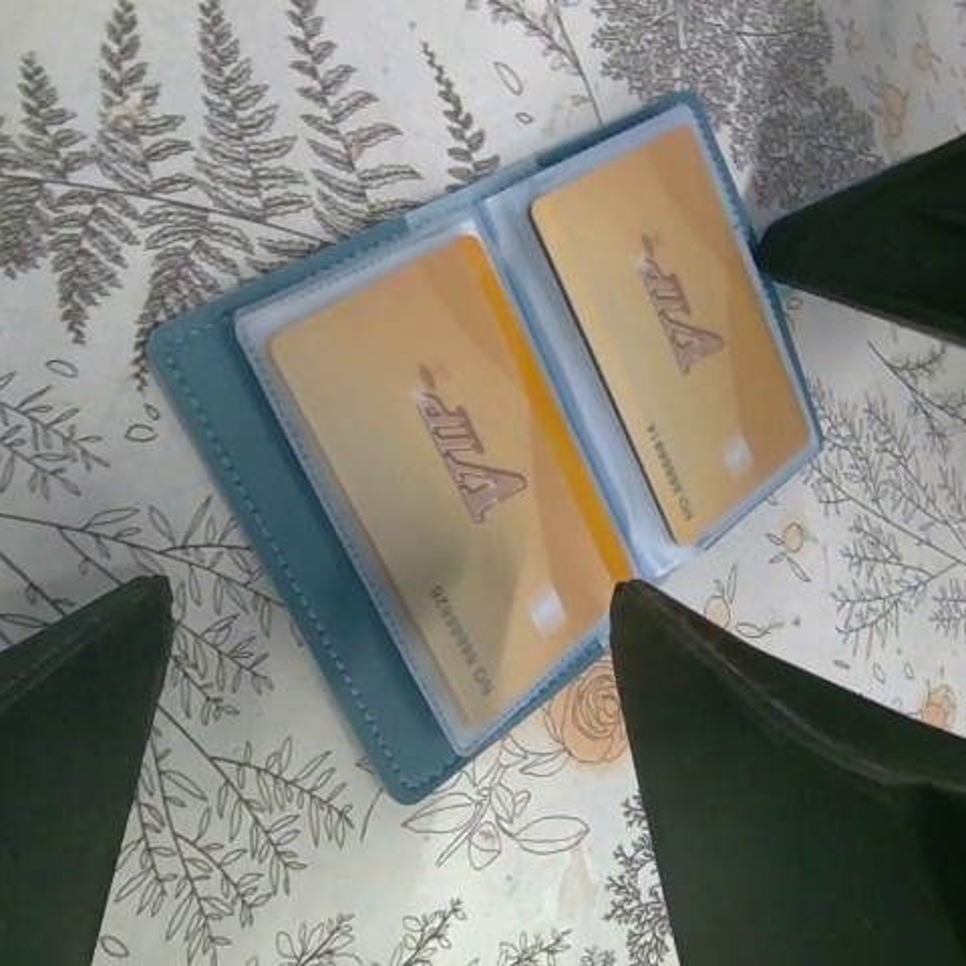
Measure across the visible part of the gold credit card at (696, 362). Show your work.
Real size ≈ 8.6 cm
Opposite edges: (608, 161), (753, 490)
Size in pixels = √((753 − 608)² + (490 − 161)²) = 360 px
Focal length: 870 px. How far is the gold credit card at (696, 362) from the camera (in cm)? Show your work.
Depth = focal length × real size / size in pixels = 870 × 8.6 / 360 = 20.8 cm
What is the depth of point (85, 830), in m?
0.112
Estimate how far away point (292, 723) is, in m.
0.165
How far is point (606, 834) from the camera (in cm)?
20.3
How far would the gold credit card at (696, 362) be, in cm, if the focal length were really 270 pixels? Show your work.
Depth = focal length × real size / size in pixels = 270 × 8.6 / 360 = 6.5 cm
